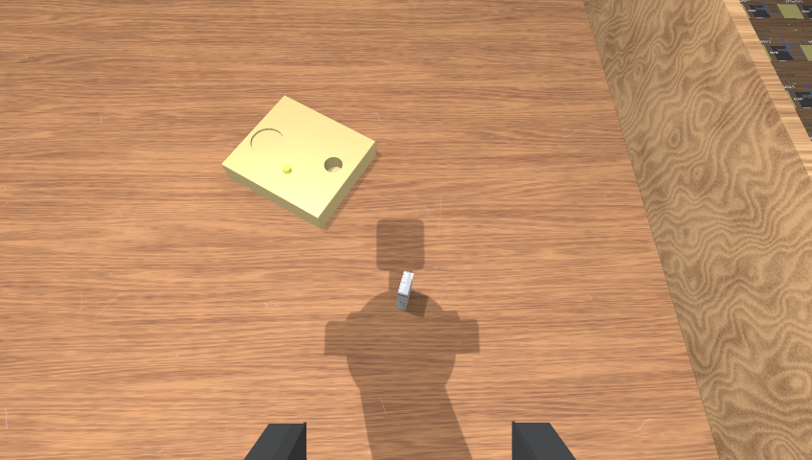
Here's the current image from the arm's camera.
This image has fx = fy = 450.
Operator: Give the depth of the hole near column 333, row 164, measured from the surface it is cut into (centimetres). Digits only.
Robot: 2
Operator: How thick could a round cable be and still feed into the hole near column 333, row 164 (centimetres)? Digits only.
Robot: 2
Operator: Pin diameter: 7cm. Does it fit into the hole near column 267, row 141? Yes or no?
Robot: no
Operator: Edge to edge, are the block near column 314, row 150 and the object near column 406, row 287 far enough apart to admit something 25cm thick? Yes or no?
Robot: no
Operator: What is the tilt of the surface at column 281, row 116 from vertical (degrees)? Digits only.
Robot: 90
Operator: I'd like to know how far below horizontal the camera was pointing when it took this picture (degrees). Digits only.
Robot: 65
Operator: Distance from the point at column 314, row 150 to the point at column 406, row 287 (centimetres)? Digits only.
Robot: 22
